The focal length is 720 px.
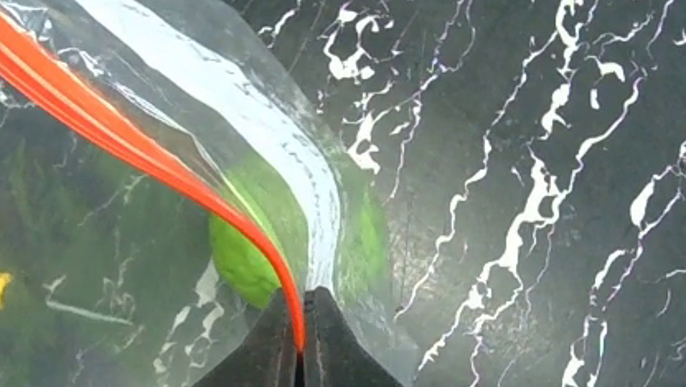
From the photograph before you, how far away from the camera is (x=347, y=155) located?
38.7 centimetres

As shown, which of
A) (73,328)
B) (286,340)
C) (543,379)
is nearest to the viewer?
(286,340)

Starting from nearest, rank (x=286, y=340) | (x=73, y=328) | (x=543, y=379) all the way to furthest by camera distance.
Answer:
(x=286, y=340) → (x=73, y=328) → (x=543, y=379)

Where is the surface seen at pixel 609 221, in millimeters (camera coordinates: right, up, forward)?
(147, -16, 403)

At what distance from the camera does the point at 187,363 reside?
369 mm

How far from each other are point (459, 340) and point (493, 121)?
0.401 feet

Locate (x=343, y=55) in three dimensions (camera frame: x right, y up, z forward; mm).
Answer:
(0, 76, 398)

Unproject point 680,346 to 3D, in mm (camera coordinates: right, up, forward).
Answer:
(185, -85, 399)

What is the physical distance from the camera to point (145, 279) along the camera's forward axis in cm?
37.1

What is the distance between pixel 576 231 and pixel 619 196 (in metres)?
0.032

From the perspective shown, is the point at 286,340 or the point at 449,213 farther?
the point at 449,213

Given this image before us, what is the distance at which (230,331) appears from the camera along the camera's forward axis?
1.225ft

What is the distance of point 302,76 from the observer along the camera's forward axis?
39.4cm

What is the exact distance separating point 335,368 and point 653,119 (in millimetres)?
365

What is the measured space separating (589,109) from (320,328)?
13.01 inches

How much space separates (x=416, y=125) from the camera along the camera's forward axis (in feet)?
1.305

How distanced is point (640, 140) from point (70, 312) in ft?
1.069

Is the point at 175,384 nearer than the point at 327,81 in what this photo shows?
Yes

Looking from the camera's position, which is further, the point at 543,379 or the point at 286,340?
the point at 543,379

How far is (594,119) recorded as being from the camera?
1.342ft

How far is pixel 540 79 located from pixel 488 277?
115 millimetres

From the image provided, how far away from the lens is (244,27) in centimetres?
39.1

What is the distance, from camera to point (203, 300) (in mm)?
374
